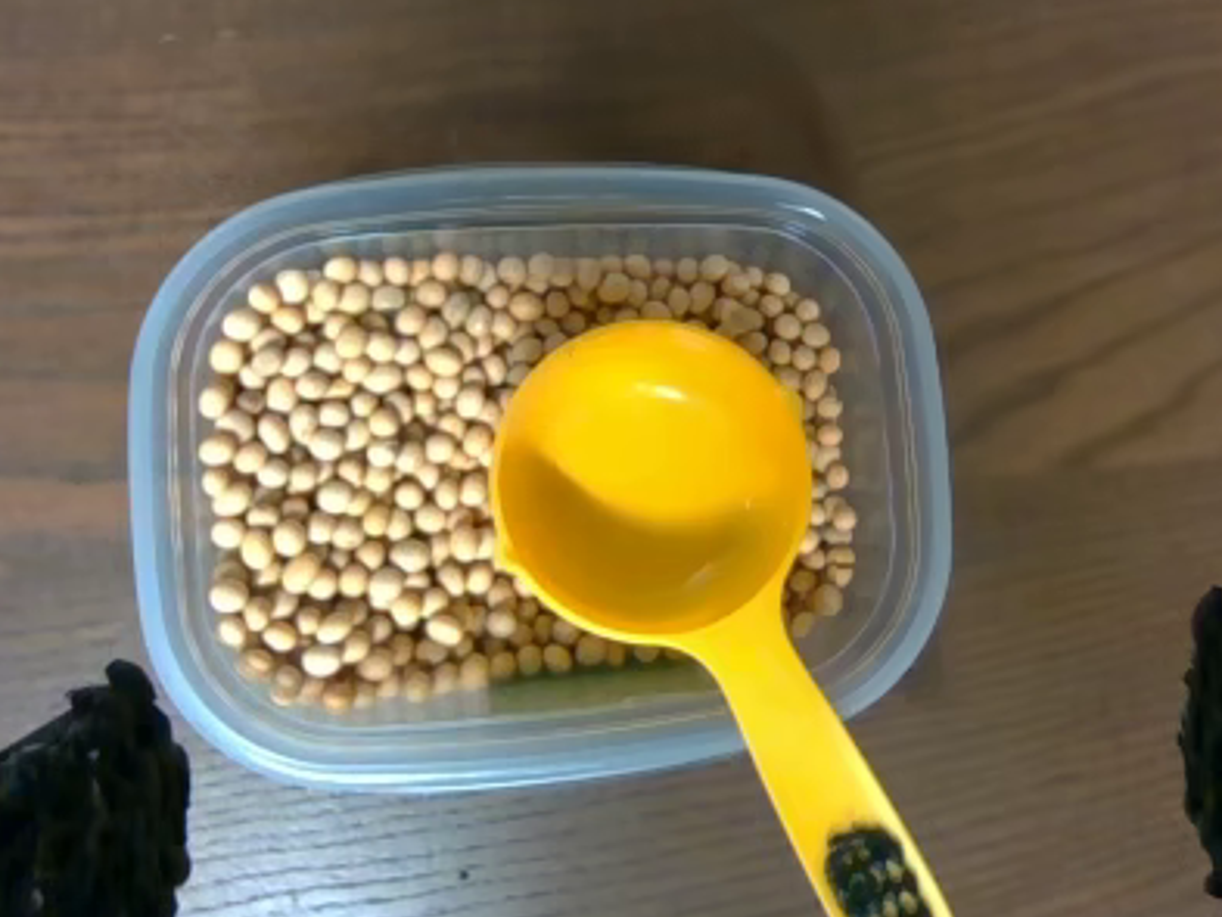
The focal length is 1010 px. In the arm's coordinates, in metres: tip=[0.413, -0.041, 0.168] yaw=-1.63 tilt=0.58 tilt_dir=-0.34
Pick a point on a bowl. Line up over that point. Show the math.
Bowl: at (589, 725)
Spot straight below the gripper: (543, 611)
Gap right in the image ≈ 0.008 m
Gap up in the image ≈ -0.021 m
Image right, in the arm's axes = (cos(yaw), sin(yaw)) = (cos(-1.63), sin(-1.63)) = (-0.059, -0.998)
Image up, in the arm's axes = (-sin(yaw), cos(yaw)) = (0.998, -0.059)
Move = gap right * image right + gap up * image up = 0.008 * (-0.059, -0.998) + (-0.021) * (0.998, -0.059) = (-0.021, -0.007) m
Target = tip + move = (0.413, -0.041) + (-0.021, -0.007) = (0.392, -0.048) m
Distance to move = sqrt((-0.021)^2 + (-0.007)^2) = 0.022 m
Already lined up (within 0.02 m)? 0.022 >= 0.02, so no
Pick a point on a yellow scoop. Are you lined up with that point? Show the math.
Yellow scoop: at (651, 446)
Spot straight below the gripper: (543, 611)
Gap right in the image ≈ 0.020 m
Gap up in the image ≈ 0.035 m
Image right, in the arm's axes = (cos(yaw), sin(yaw)) = (cos(-1.63), sin(-1.63)) = (-0.059, -0.998)
Image up, in the arm's axes = (-sin(yaw), cos(yaw)) = (0.998, -0.059)
Move = gap right * image right + gap up * image up = 0.020 * (-0.059, -0.998) + 0.035 * (0.998, -0.059) = (0.034, -0.022) m
Target = tip + move = (0.413, -0.041) + (0.034, -0.022) = (0.447, -0.063) m
Distance to move = sqrt(0.034^2 + (-0.022)^2) = 0.040 m
Lined up (within 0.02 m)? 0.040 >= 0.02, so no
